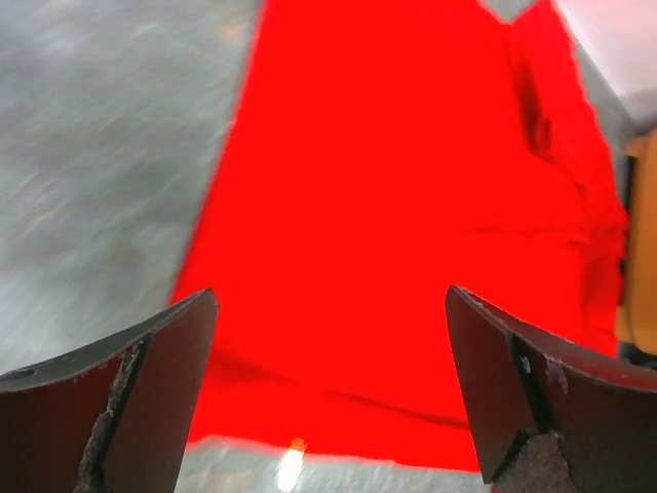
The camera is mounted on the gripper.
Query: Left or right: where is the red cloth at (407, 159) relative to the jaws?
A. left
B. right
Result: B. right
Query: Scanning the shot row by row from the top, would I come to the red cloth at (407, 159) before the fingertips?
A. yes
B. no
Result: A. yes
